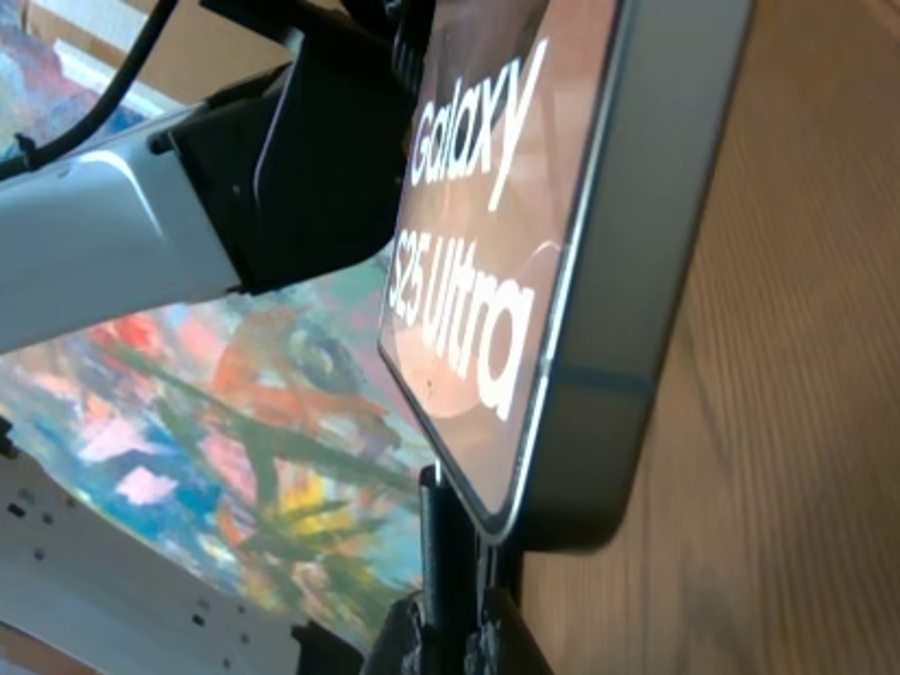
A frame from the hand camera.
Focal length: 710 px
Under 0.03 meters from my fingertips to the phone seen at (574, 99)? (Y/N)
N
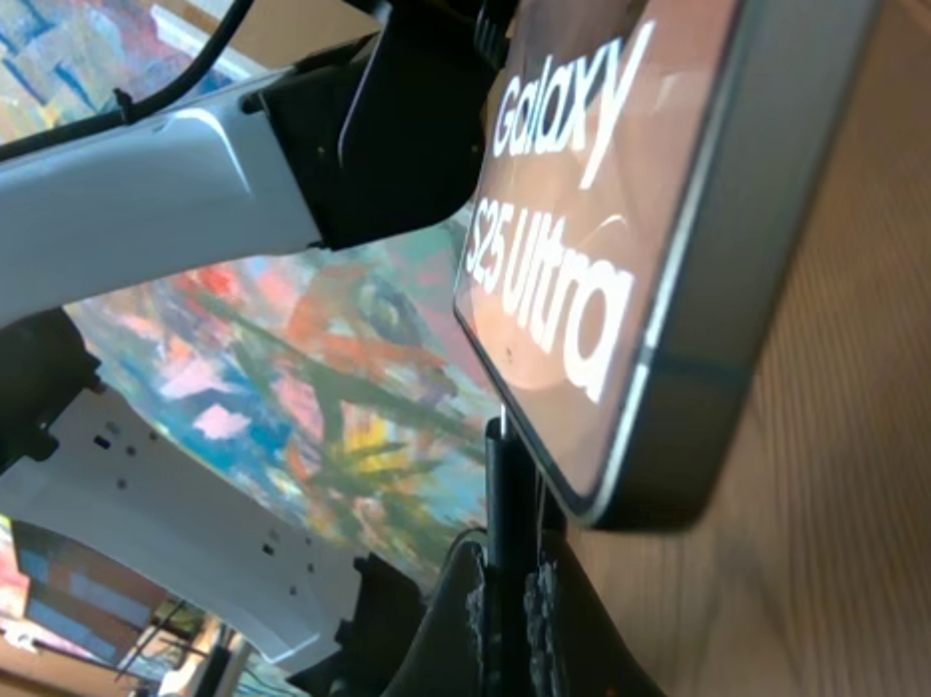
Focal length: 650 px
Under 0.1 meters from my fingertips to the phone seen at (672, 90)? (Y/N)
Y
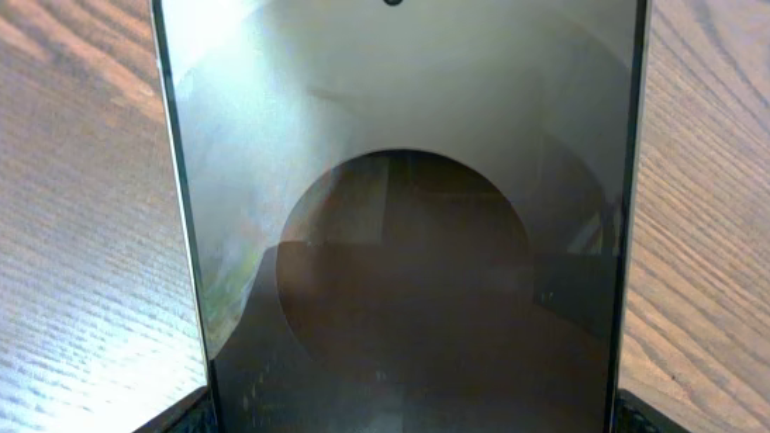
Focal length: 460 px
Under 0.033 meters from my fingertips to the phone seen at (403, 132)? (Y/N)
N
